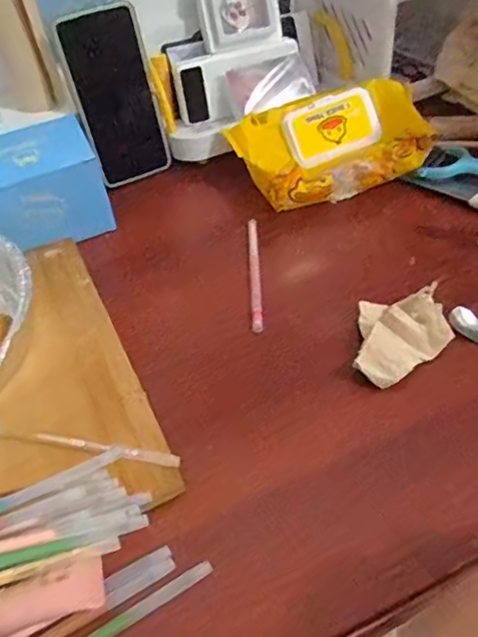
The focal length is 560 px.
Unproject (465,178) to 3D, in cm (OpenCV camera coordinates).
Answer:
(22.6, -14.0, 55.5)

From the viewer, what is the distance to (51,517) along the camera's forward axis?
1.153 ft

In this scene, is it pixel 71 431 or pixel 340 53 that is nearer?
pixel 71 431

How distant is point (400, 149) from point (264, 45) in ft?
0.671

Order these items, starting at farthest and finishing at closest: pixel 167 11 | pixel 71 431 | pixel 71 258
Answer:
pixel 167 11
pixel 71 258
pixel 71 431

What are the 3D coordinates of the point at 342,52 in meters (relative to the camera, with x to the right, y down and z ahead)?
(0.121, -0.311, 0.647)

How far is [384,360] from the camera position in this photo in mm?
419

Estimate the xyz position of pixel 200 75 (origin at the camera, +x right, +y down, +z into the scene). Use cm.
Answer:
(-4.2, -27.1, 61.6)

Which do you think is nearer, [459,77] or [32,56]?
[32,56]

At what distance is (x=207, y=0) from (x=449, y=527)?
562 millimetres

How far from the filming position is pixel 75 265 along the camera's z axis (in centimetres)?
50.9

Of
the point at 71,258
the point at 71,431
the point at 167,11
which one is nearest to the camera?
the point at 71,431

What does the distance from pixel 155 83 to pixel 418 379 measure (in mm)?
391

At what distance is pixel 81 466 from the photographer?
14.86 inches

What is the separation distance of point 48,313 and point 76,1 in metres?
0.338

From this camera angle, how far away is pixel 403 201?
0.559 meters

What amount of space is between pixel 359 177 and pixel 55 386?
0.345 meters

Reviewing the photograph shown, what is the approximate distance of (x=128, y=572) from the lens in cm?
34.7

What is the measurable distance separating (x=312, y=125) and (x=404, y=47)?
0.212 metres

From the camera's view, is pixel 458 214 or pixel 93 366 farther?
pixel 458 214

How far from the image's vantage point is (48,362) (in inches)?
16.98

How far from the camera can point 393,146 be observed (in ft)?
1.841

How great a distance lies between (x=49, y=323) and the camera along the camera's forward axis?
458 millimetres
